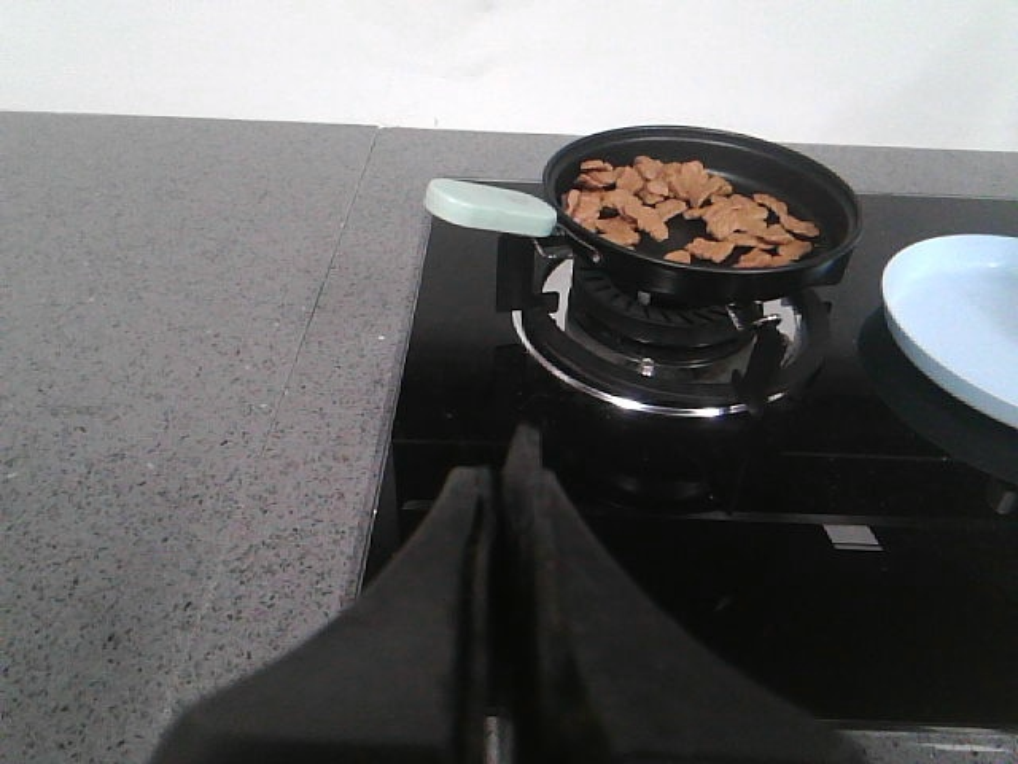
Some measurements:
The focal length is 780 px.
Give an estimate of the overall length of the pale green handle.
A: 14 mm B: 125 mm C: 29 mm D: 60 mm
D
Checking: how far is the grey stone counter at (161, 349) from the meat at (684, 202)?
A: 304 mm B: 200 mm C: 462 mm D: 703 mm
A
Depth check: which is nearer the camera, the pale green handle or the grey stone counter?
A: the grey stone counter B: the pale green handle
B
